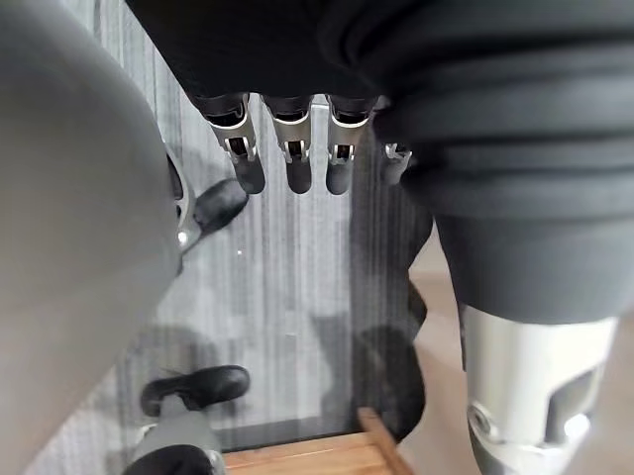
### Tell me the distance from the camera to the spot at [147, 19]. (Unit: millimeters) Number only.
69

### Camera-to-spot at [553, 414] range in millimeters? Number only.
63

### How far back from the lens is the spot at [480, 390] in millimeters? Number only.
71

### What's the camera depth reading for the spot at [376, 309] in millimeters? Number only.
666

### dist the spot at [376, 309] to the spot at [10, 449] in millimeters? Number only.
602

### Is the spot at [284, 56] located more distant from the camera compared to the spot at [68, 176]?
No.

